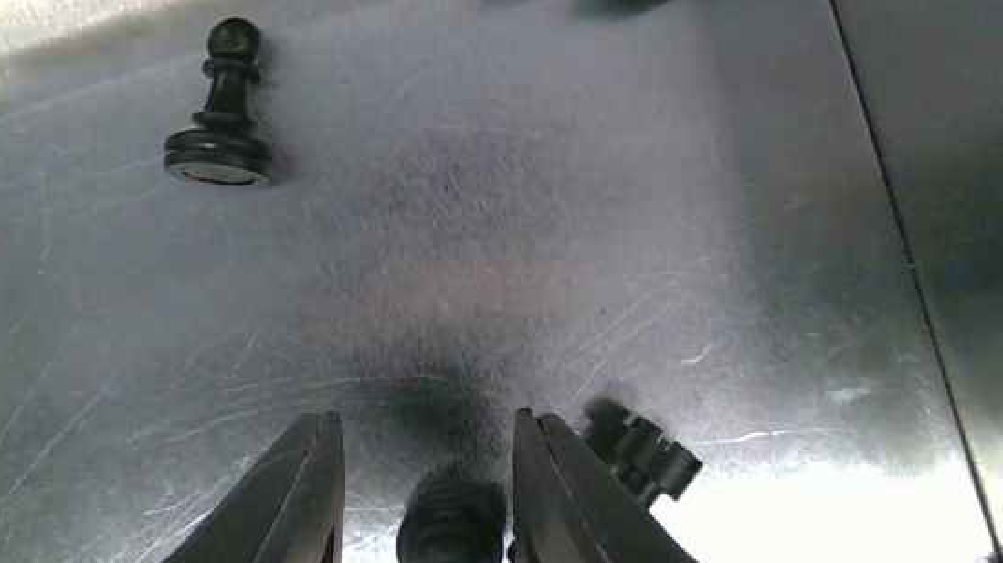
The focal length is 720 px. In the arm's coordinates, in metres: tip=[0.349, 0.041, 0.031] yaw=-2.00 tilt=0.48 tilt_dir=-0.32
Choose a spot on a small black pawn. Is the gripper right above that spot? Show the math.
Small black pawn: pixel (452, 529)
Spot straight below the gripper: (431, 430)
Error right in the image: about 0.003 m
Error up in the image: about -0.012 m
Image right, in the arm's axes = (cos(yaw), sin(yaw)) = (cos(-2.00), sin(-2.00)) = (-0.416, -0.909)
Image up, in the arm's axes = (-sin(yaw), cos(yaw)) = (0.909, -0.416)
Move = error right * image right + error up * image up = 0.003 * (-0.416, -0.909) + (-0.012) * (0.909, -0.416) = (-0.012, 0.002) m
Goal = tip + move = (0.349, 0.041) + (-0.012, 0.002) = (0.337, 0.043) m
Length of the move = sqrt((-0.012)^2 + 0.002^2) = 0.012 m
Lined up (within 0.02 m)? 0.012 < 0.02, so yes
